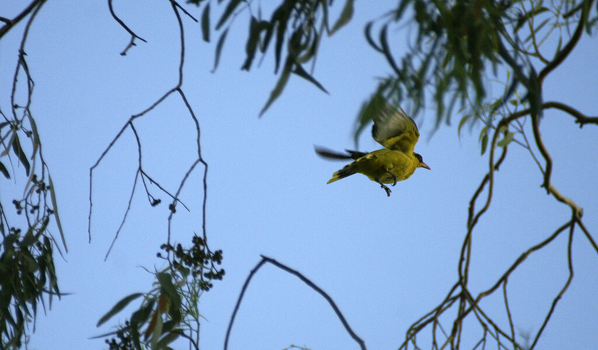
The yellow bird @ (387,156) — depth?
1.95 metres

